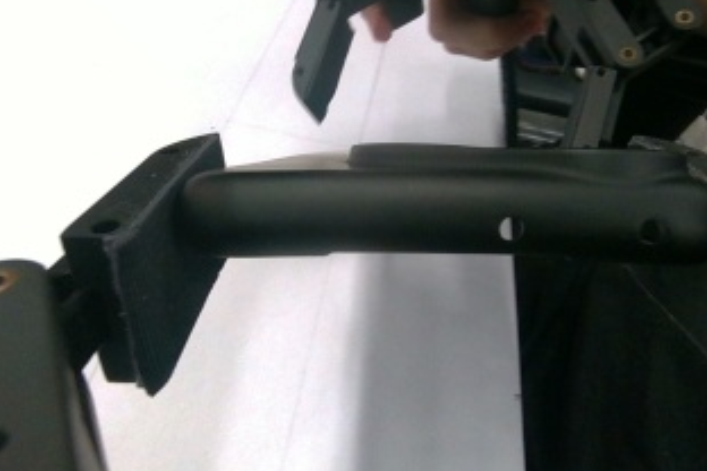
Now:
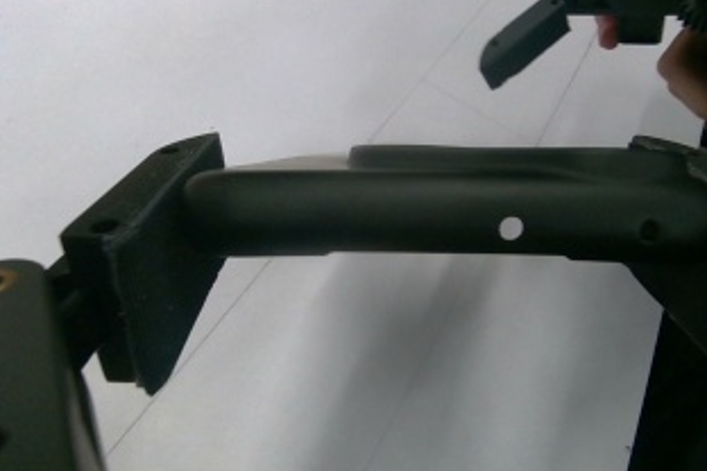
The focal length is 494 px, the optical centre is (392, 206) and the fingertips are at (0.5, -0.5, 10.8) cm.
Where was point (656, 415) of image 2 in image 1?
[532, 361]
